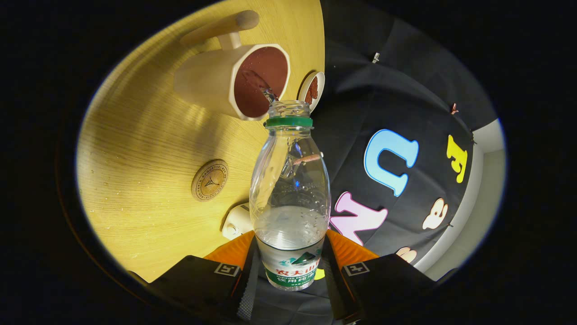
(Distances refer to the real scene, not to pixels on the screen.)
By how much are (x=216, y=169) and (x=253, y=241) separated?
213mm

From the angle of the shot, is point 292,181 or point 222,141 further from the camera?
point 222,141

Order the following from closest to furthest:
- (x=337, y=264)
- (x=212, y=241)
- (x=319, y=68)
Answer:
(x=337, y=264) < (x=212, y=241) < (x=319, y=68)

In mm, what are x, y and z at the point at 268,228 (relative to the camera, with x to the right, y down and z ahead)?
(-17, 49, 96)

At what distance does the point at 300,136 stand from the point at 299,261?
4.22 inches

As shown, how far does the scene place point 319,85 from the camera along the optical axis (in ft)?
1.78

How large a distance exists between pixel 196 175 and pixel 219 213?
0.18m

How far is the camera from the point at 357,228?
0.60 metres

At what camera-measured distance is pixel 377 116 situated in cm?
61.7

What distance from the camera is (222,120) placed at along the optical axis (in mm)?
239

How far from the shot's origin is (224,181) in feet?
1.02

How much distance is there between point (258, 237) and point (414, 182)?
795 mm

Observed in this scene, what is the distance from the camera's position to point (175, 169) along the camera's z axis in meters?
0.18

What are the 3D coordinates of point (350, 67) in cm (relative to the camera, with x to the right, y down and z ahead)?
(34.5, -69.1, 62.5)

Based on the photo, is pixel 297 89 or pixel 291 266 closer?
pixel 291 266

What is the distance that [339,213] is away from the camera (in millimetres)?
615

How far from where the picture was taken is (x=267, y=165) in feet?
0.31

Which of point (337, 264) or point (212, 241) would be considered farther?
point (212, 241)

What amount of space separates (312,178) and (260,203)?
0.133 ft

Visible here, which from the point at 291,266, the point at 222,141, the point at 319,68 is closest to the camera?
the point at 291,266

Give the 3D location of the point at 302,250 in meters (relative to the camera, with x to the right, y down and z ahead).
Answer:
(0.007, 0.070, 0.093)

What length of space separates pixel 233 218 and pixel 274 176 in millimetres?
318

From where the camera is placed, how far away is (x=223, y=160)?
285 mm
